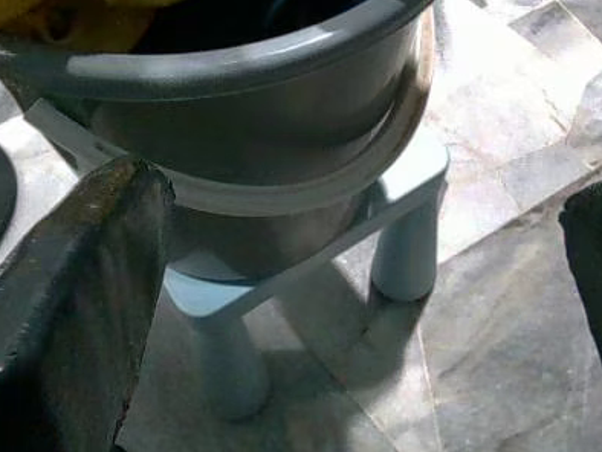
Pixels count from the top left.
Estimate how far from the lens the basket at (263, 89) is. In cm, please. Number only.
26.6

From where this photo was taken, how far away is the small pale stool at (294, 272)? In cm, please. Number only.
52.8

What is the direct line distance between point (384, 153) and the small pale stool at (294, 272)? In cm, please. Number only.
18.0

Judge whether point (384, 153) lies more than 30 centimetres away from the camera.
yes

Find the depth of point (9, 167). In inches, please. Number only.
33.9

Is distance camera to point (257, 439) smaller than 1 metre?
yes

